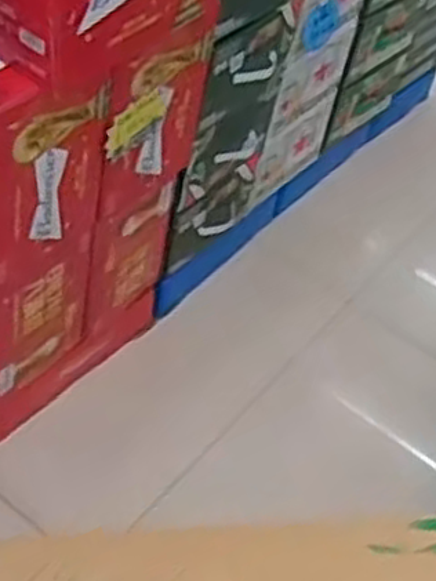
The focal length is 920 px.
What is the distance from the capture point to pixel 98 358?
5.339 ft

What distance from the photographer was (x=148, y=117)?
128.1cm

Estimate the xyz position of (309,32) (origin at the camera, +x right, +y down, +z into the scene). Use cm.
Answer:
(15.8, -44.4, 158.0)

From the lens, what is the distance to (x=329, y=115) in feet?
6.303

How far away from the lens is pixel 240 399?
180.6cm

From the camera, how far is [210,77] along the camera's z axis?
4.502 feet

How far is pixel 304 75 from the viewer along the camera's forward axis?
5.456 ft

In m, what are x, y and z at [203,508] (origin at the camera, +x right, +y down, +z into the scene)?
(-0.028, 0.409, 1.717)

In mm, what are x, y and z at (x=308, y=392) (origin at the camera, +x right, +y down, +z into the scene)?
(182, 206, 1853)

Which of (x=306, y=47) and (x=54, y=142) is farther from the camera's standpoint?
(x=306, y=47)

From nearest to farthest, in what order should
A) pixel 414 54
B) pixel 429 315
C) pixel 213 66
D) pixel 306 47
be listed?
pixel 213 66
pixel 306 47
pixel 429 315
pixel 414 54

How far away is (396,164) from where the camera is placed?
7.818 feet

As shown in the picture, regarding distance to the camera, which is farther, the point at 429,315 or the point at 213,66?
the point at 429,315

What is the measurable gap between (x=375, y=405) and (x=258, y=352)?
0.838 ft

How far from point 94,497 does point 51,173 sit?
2.141ft

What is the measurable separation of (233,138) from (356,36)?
1.371ft

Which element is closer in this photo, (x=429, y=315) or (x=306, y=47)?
(x=306, y=47)

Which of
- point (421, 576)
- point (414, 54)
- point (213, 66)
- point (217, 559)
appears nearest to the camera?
point (421, 576)

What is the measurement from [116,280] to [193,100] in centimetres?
33.6

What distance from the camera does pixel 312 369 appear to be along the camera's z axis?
6.110 feet

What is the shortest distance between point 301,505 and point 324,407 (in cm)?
50.1

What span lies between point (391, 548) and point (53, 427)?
102.6 centimetres

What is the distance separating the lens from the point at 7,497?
148.6cm
